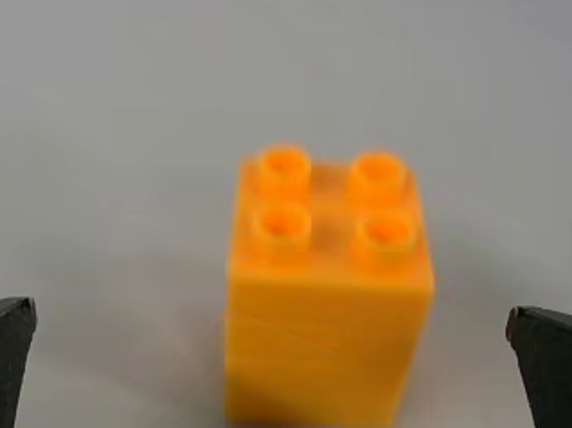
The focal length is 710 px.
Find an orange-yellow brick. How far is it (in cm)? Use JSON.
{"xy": [330, 267], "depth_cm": 11.4}
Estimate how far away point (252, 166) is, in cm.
13.1
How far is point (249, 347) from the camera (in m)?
0.122
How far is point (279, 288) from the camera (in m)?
0.114
